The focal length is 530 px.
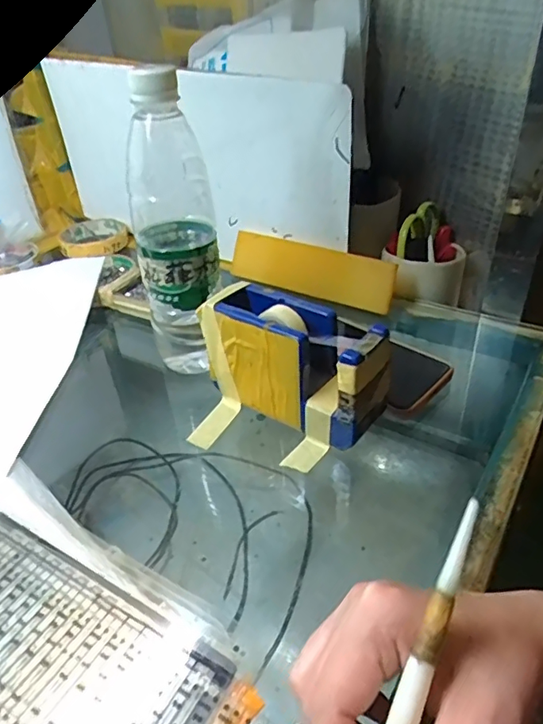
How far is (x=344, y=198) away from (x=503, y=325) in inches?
7.57

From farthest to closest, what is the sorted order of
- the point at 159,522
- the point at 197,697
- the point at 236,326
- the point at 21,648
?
the point at 159,522 → the point at 236,326 → the point at 21,648 → the point at 197,697

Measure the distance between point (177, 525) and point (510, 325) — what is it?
0.38 metres

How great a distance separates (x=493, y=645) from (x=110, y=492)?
1.491 feet

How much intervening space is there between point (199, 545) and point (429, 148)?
0.48 metres

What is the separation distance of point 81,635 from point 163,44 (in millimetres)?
760

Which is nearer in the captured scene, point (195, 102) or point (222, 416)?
point (222, 416)

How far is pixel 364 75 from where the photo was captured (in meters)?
0.56

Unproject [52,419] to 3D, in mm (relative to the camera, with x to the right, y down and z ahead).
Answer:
(-356, 94, 860)

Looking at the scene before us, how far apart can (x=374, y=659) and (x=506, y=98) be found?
489 millimetres

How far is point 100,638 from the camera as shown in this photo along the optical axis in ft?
0.86

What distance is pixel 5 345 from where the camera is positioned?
509 millimetres

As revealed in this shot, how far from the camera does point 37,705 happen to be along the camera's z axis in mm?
241

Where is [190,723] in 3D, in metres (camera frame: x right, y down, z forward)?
(-0.035, 0.158, 0.231)

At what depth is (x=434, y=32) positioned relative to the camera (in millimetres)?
514

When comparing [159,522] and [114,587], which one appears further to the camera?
[159,522]

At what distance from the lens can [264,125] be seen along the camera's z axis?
0.52m

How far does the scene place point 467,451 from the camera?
23.37 inches

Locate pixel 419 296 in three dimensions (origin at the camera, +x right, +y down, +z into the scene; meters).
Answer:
(0.154, -0.068, 0.549)

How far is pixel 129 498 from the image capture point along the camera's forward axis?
1.853 feet

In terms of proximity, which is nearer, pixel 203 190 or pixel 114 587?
pixel 114 587

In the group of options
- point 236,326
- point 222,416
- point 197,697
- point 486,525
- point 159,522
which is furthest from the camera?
point 159,522

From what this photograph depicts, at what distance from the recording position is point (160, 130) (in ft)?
1.20
